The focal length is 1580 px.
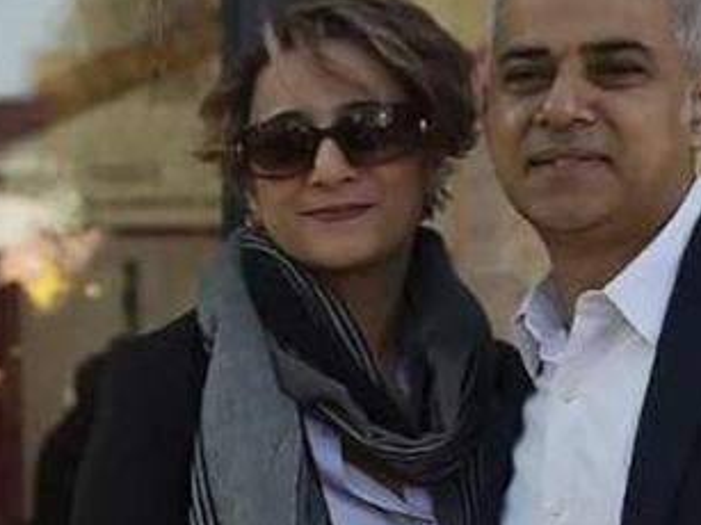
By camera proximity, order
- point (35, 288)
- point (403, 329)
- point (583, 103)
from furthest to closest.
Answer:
point (35, 288) > point (403, 329) > point (583, 103)

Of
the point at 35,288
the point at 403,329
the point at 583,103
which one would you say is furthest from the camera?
the point at 35,288

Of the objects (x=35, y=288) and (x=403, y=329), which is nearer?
(x=403, y=329)

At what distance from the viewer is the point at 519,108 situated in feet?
4.70

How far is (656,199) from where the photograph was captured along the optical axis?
146 centimetres

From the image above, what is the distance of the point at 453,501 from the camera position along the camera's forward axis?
161cm

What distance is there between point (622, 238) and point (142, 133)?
5.22ft

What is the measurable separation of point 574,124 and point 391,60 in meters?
0.26

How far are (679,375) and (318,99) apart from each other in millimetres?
447

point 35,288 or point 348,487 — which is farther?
point 35,288

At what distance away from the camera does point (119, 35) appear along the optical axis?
9.11 ft

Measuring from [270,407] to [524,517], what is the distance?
0.26 meters

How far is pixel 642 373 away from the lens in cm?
146

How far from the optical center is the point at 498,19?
1.46 m

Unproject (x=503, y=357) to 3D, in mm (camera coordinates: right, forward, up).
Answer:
(160, 1734, -100)

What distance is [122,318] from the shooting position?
3.03 m

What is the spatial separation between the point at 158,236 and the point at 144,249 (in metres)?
0.05

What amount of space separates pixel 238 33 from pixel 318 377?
1006mm

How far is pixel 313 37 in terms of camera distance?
5.30 feet

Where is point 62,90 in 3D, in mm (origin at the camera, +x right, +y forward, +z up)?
(-542, 2938, 326)

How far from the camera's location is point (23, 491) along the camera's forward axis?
3068 millimetres

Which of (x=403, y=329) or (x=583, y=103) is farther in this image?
(x=403, y=329)

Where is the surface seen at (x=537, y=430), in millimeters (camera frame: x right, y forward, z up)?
(174, 1550, -158)
